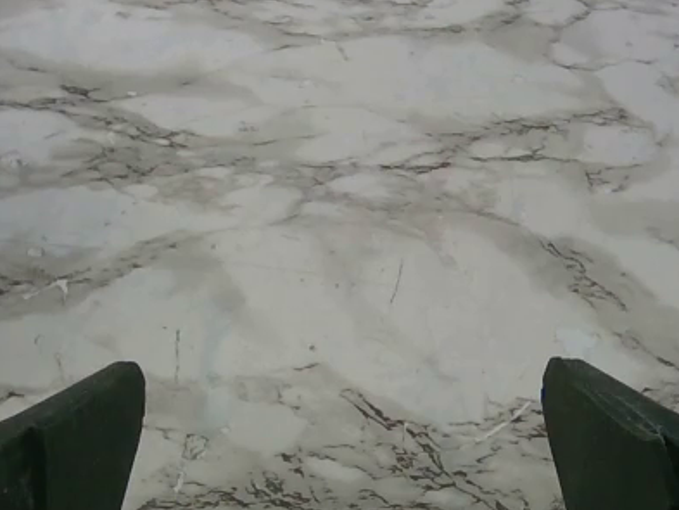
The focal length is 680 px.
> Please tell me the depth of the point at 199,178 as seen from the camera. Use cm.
28.4 cm.
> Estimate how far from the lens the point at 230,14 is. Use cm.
The depth is 35.6 cm.
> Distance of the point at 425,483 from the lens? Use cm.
Maybe 20.8 cm.
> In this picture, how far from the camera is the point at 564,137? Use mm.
Somewhere near 308 mm.
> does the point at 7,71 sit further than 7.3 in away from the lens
yes
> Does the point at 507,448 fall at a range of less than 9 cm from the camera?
no
